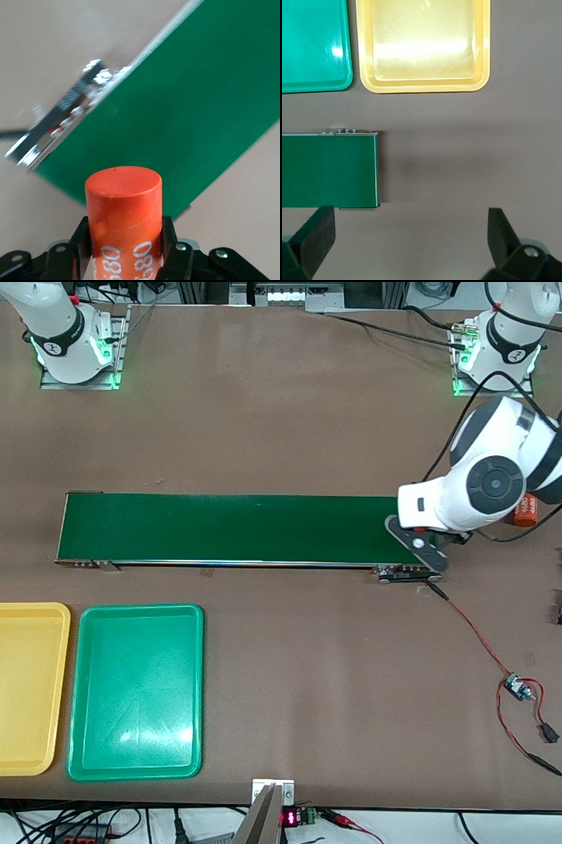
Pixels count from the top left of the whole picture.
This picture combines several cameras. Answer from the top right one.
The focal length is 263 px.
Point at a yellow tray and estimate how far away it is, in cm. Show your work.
Pixel: (422, 24)
Endpoints: (357, 24), (489, 24)
Apparent span = 489 - 357 = 132 px
Real span ≈ 26.5 cm
Distance from the camera = focal length * real span / apparent span = 263 * 26.5 / 132 = 52.8 cm
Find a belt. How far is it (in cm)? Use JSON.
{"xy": [293, 168], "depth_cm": 51.5}
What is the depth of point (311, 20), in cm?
54.1
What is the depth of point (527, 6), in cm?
54.1
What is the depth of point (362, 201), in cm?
52.9
